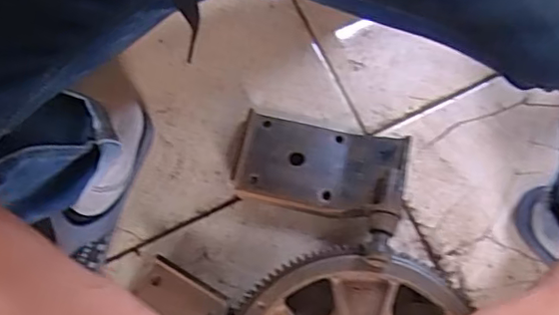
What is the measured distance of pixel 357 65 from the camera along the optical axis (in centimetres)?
76.0

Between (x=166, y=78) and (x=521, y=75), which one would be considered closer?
(x=521, y=75)

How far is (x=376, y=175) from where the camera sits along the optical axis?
0.69 m

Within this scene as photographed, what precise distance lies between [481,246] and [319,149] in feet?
0.75

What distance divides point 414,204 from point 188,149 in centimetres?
28.9

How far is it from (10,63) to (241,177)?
0.36m

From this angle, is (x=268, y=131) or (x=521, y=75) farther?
(x=268, y=131)

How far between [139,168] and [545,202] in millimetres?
454

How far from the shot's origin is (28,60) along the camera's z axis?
0.38m

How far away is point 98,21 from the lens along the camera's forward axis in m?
0.42

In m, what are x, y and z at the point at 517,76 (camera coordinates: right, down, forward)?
(0.155, -0.053, 0.383)

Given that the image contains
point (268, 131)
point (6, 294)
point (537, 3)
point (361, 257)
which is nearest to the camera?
point (6, 294)

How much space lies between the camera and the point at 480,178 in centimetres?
72.9

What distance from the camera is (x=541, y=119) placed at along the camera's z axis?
0.74m

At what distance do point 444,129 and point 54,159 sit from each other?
0.47 meters

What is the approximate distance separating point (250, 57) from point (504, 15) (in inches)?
17.60

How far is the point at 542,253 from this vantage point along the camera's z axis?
0.67 metres

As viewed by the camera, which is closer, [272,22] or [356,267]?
[356,267]

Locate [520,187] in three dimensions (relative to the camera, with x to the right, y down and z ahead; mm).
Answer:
(299, 38, 727)

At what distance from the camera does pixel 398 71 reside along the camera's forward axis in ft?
2.48

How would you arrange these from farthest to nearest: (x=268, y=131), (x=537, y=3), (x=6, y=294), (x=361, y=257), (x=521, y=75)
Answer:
(x=268, y=131), (x=361, y=257), (x=521, y=75), (x=537, y=3), (x=6, y=294)

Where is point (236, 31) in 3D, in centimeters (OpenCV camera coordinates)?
(-5.7, -16.6, 77.1)

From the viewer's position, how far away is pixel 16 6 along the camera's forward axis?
37.8 centimetres
